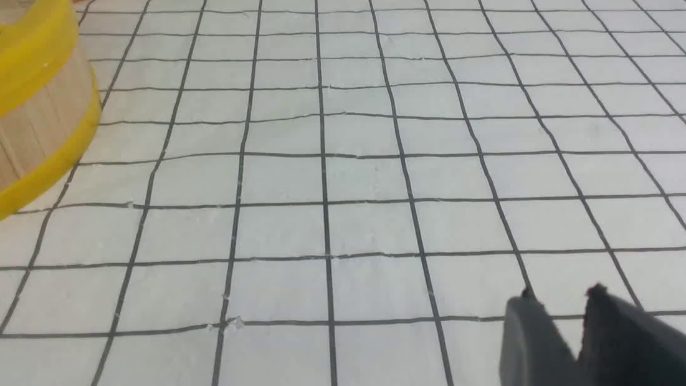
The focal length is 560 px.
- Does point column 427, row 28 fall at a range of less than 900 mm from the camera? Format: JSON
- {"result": true}
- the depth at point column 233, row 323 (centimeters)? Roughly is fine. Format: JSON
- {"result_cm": 25}
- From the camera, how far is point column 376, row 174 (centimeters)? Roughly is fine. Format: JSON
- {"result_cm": 33}
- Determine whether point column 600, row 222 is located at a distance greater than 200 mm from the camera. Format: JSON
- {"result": true}
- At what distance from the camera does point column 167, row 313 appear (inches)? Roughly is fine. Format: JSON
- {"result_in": 10}
